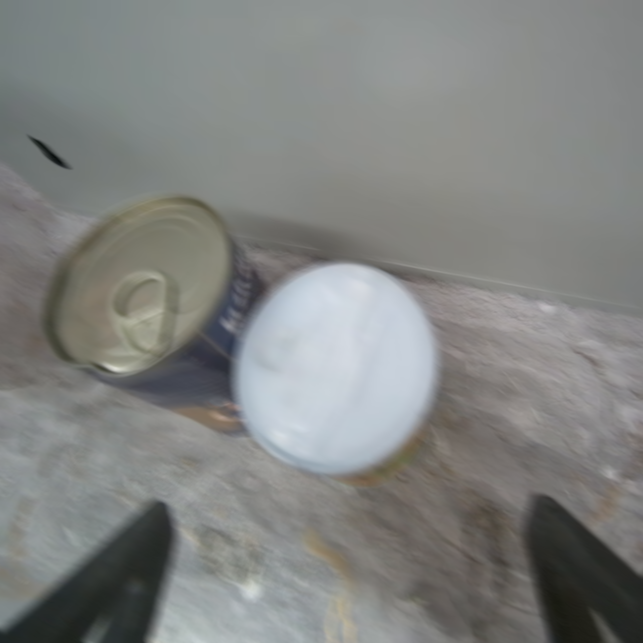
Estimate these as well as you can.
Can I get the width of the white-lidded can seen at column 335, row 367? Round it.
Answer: 7 centimetres.
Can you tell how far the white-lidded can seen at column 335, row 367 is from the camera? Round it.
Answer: 13 centimetres.
